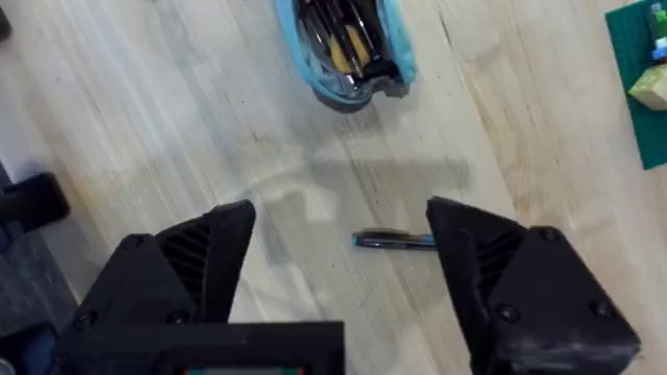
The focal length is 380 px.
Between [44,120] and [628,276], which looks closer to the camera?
[44,120]

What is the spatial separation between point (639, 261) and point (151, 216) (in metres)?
0.501

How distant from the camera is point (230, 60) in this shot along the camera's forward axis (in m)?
0.365

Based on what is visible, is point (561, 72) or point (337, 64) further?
point (561, 72)

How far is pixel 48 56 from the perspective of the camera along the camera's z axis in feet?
1.186

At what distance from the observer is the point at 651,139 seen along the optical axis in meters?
0.378

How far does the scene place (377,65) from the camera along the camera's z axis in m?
0.343

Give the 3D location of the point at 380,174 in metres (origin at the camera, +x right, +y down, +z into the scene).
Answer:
(0.043, -0.008, 0.379)

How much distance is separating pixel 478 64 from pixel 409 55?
0.366 feet

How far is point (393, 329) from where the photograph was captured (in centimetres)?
39.8

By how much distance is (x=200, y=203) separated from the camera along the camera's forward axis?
38.0 cm

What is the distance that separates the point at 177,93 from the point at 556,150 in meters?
0.375

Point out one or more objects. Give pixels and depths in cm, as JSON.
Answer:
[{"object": "dark pen", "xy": [394, 242], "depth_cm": 37.7}, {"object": "open bag", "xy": [349, 52], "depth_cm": 33.2}]

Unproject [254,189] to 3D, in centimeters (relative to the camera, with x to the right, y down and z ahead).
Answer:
(-8.3, 0.7, 37.9)

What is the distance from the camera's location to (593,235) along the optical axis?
39.0cm

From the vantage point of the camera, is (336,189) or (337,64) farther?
(336,189)

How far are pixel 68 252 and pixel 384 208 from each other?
32.1cm

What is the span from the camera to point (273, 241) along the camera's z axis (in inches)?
15.18
